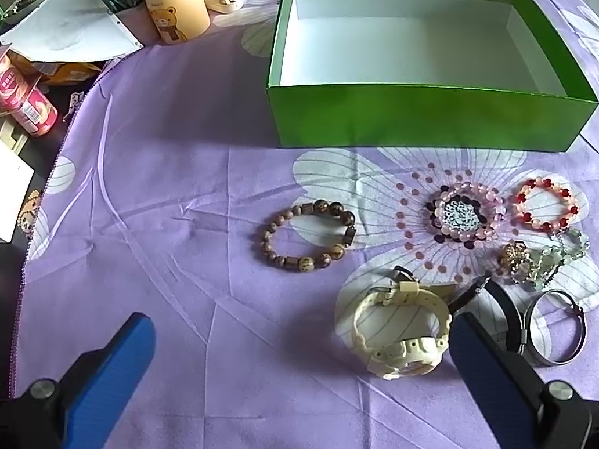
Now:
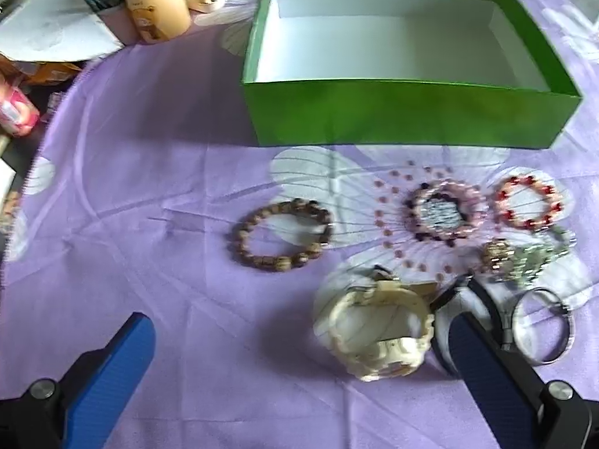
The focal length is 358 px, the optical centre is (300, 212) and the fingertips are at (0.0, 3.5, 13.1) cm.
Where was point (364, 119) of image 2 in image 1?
[385, 122]
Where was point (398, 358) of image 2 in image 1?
[418, 357]
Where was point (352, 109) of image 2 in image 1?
[373, 113]
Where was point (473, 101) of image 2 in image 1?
[492, 105]
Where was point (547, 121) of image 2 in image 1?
[563, 125]
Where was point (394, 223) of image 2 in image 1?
[415, 224]
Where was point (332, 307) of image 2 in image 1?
[354, 307]
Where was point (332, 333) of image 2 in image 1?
[353, 333]
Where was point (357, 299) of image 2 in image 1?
[379, 299]
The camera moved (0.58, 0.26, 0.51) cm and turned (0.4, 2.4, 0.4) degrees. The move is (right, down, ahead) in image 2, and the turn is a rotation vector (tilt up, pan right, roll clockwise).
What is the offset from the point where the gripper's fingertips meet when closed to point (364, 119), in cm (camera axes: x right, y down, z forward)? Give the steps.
Same point in image 1: (385, 122)
Lens distortion: small
Without the rotation = (385, 122) rotated by (-0.4, -2.4, -0.4) degrees = (369, 125)
Disparity in y = 125 - 119 = 6 px, too small to triangulate
Depth ≈ 26.3 cm
Right of the camera ≈ 4.9 cm
Down from the camera ≈ -7.1 cm
Offset = (right, down, depth) - fingertips = (4.9, -7.1, 26.3) - (0.0, 3.5, 13.1) = (4.9, -10.6, 13.2) cm
Between the fingers? no
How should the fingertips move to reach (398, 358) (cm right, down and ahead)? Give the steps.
Same point in image 1: (418, 357)
Lens distortion: too large to triangulate
Depth ≈ 17.8 cm
Right of the camera ≈ 5.3 cm
Down from the camera ≈ 8.0 cm
Offset = (right, down, depth) - fingertips = (5.3, 8.0, 17.8) - (0.0, 3.5, 13.1) = (5.3, 4.5, 4.7) cm
Between the fingers? no
